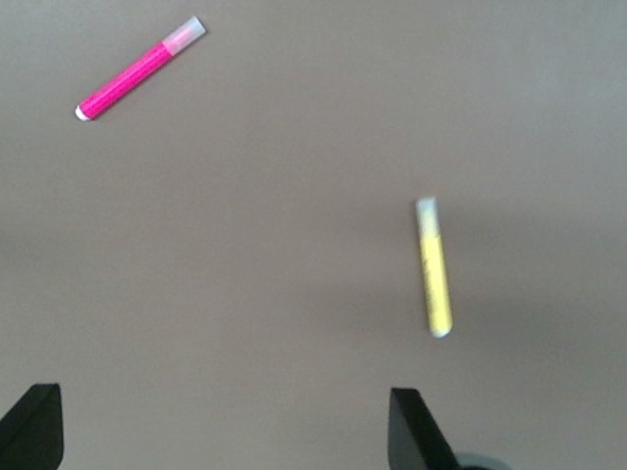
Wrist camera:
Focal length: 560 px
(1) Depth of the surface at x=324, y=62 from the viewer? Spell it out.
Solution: Forty-seven centimetres.
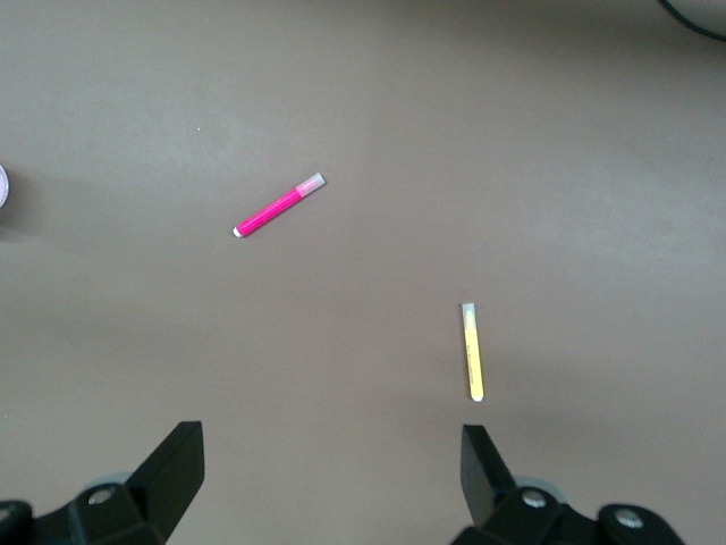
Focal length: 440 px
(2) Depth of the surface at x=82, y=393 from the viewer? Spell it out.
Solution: Fifty-nine centimetres.
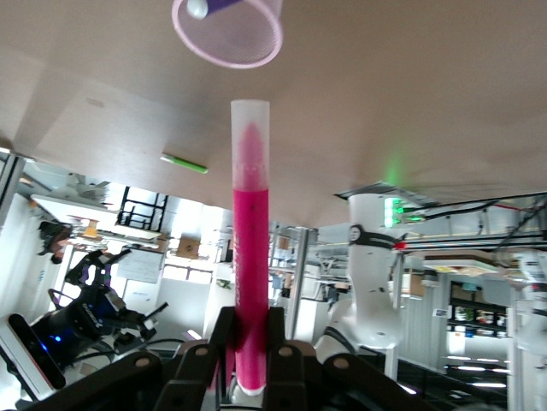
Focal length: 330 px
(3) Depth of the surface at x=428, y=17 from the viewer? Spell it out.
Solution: Thirty-four centimetres.
